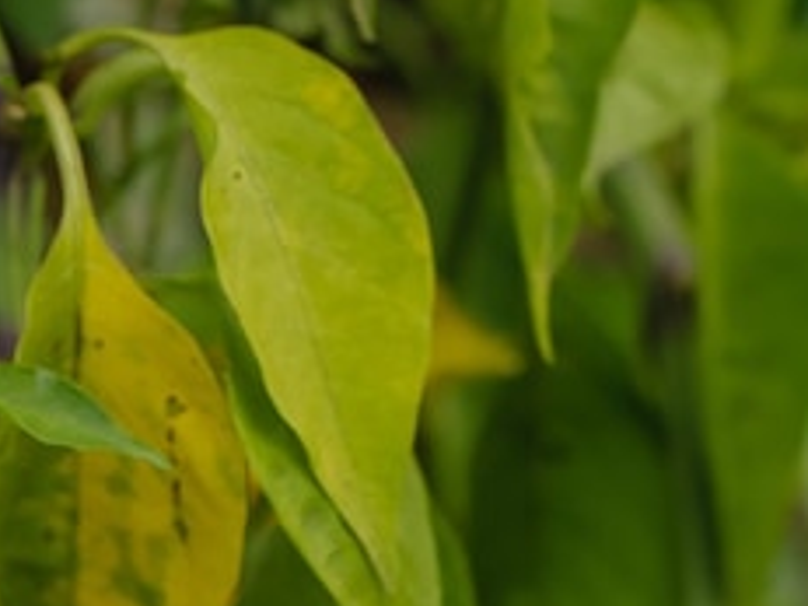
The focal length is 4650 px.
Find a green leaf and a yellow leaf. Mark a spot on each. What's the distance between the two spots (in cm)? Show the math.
Green leaf: at (320, 267), depth ≈ 54.1 cm
Yellow leaf: at (110, 506), depth ≈ 56.2 cm
Offset in the image plane ≈ 3.6 cm
Depth offset = 56.2 - 54.1 = 2.1 cm
Total distance = sqrt(offset in the image plane^2 + depth offset^2) = sqrt(3.6^2 + 2.1^2) = 4.2 cm
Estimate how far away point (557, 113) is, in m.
0.583
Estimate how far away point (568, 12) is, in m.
0.579
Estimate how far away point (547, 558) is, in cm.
79.2
